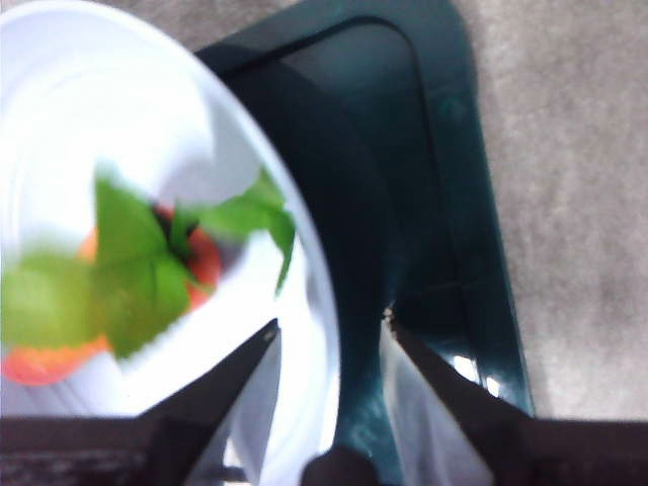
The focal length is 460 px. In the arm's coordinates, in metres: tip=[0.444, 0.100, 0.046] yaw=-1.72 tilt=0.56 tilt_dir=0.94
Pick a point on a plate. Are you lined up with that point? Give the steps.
Plate: pixel (102, 91)
Spot straight below the gripper: (335, 351)
Error right in the picture ~ -0.092 m
Error up in the picture ~ 0.075 m
Picture right, in the arm's axes = (cos(yaw), sin(yaw)) = (cos(-1.72), sin(-1.72)) = (-0.149, -0.989)
Picture up, in the arm's axes = (-sin(yaw), cos(yaw)) = (0.989, -0.149)
Move = error right * picture right + error up * picture up = -0.092 * (-0.149, -0.989) + 0.075 * (0.989, -0.149) = (0.088, 0.080) m
Goal = tip + move = (0.444, 0.100) + (0.088, 0.080) = (0.532, 0.180) m
Distance to move = sqrt(0.088**2 + 0.080**2) = 0.119 m
Lined up (within 0.02 m)? 0.119 >= 0.02, so no
